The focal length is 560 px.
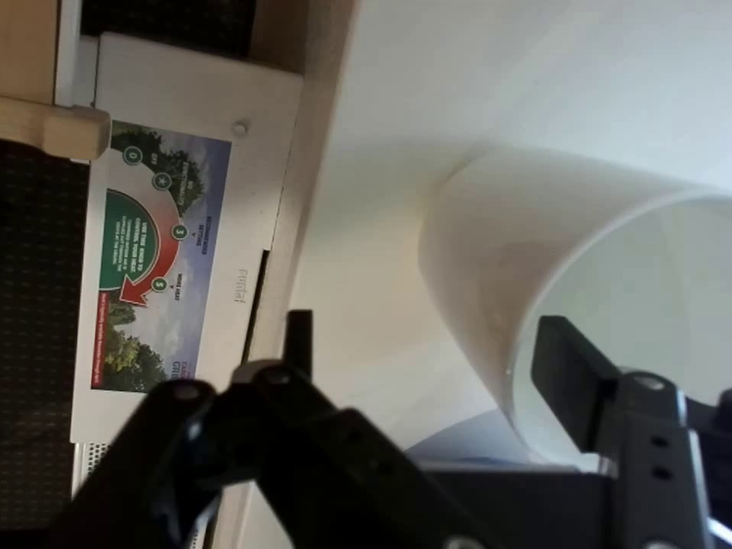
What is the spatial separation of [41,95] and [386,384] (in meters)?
0.212

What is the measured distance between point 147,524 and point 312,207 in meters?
0.157

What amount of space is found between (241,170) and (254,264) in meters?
0.070

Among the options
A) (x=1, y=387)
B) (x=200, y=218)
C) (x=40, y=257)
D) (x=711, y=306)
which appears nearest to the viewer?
(x=711, y=306)

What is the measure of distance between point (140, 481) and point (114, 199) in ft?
1.043

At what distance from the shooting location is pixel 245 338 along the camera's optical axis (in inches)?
16.80

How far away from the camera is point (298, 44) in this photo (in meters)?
0.388

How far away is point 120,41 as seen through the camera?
330 millimetres

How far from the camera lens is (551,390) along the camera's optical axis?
0.526 feet

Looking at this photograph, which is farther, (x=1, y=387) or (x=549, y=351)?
(x=1, y=387)

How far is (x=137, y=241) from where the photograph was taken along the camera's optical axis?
37.7cm

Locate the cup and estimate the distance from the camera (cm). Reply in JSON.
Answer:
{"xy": [505, 220], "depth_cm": 18.3}

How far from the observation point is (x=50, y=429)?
3.650ft

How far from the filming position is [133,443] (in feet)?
0.311

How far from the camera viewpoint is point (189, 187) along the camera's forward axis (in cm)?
37.1

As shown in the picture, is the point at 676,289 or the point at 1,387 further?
the point at 1,387

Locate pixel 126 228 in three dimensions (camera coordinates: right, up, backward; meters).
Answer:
(-0.163, 0.032, -0.372)

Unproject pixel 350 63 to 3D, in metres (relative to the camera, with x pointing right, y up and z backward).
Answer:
(-0.006, 0.076, -0.201)
